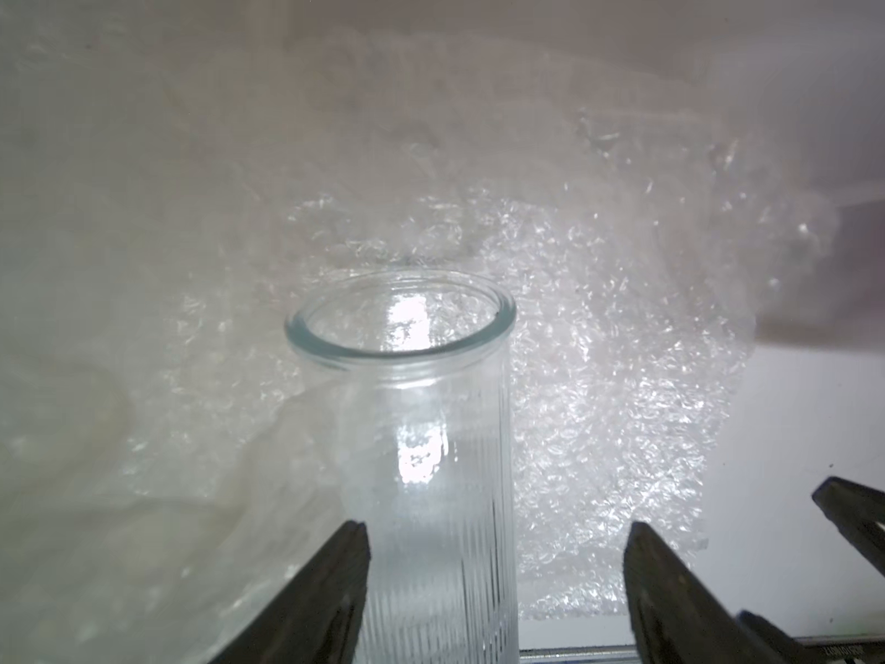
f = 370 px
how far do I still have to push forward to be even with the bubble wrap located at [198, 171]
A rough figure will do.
6 cm
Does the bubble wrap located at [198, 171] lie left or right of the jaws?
Left
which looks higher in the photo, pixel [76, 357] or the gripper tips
Pixel [76, 357]
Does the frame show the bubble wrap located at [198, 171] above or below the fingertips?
Above
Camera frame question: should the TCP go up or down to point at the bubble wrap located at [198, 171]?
Up
